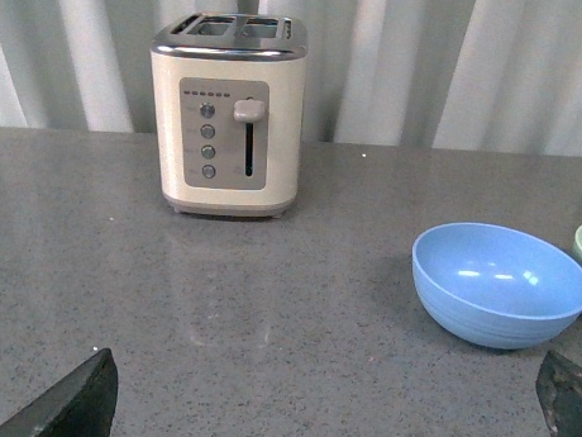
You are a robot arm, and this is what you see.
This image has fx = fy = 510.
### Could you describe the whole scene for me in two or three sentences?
A cream and silver toaster stands toward the back of a grey speckled surface, with a pale curtain hanging behind it. A light blue bowl sits on the right, next to a pale object cut off by the edge of the photo. The dark tips of a gripper show in the two lower corners.

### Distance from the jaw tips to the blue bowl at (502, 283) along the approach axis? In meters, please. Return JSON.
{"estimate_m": 0.295}

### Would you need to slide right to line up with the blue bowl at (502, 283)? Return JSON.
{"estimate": true}

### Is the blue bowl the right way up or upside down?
Right way up

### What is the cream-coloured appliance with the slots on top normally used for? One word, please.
Toasting

